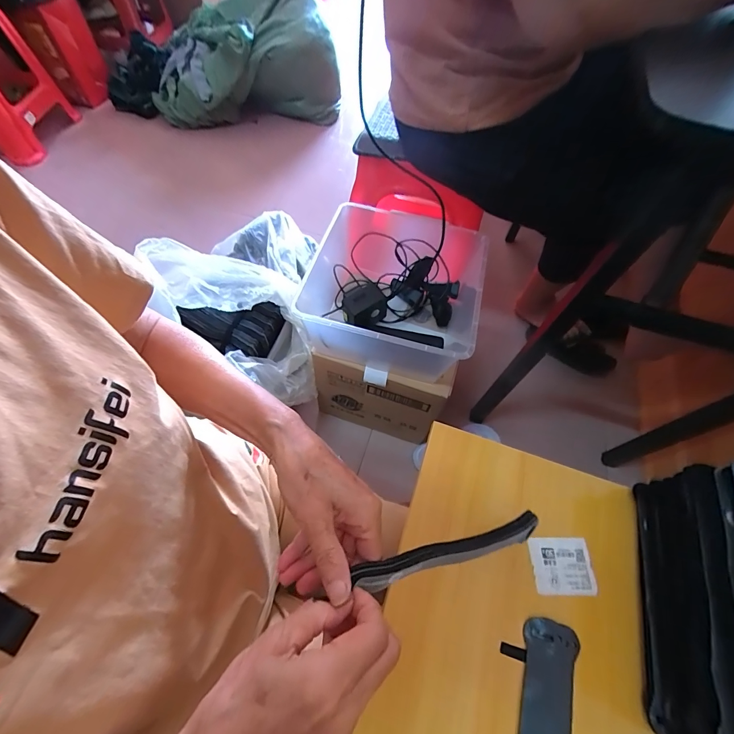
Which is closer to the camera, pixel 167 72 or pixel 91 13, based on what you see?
pixel 167 72

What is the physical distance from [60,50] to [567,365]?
236.9 centimetres

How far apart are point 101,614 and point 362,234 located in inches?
27.76

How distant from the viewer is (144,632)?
0.23m

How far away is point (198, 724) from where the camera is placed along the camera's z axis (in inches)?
7.31

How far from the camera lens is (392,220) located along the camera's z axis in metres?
0.72

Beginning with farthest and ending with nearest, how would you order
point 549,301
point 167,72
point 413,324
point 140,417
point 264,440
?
point 167,72 → point 549,301 → point 413,324 → point 264,440 → point 140,417

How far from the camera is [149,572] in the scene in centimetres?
23.1

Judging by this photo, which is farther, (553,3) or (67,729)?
(553,3)

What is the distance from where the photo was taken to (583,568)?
13.75 inches

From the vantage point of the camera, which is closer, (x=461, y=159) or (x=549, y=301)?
(x=461, y=159)

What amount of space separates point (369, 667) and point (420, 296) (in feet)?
2.12

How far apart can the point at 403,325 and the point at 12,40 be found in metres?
1.94

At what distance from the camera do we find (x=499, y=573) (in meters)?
0.34

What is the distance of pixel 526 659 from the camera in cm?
31.3

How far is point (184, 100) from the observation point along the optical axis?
5.176 ft

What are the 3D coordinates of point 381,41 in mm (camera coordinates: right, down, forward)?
(24, -533, 588)

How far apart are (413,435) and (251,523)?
56.2 centimetres

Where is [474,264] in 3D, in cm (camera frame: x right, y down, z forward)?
(21.2, -20.2, 71.0)

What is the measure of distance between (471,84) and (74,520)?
0.72 meters

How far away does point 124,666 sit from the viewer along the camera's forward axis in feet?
0.69

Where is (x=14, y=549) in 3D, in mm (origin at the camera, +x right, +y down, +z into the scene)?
(-154, 80, 156)

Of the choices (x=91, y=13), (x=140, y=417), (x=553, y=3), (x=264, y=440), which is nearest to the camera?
(x=140, y=417)
